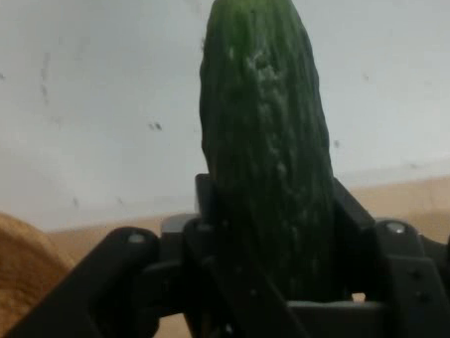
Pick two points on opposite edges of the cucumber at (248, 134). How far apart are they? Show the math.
Actual size ≈ 3.1 cm
Opposite edges: (202, 140), (326, 126)
Size in the image = √((326 − 202)² + (140 − 126)²) = 125 px
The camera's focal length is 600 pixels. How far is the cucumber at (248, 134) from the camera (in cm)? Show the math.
Distance = focal length × actual size ÷ size in the image = 600 × 3.1 ÷ 125 = 14.9 cm
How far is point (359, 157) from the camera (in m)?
0.391
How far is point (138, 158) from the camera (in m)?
0.405
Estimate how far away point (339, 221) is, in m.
0.149
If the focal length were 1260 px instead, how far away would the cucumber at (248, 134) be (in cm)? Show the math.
Distance = focal length × actual size ÷ size in the image = 1260 × 3.1 ÷ 125 = 31.2 cm
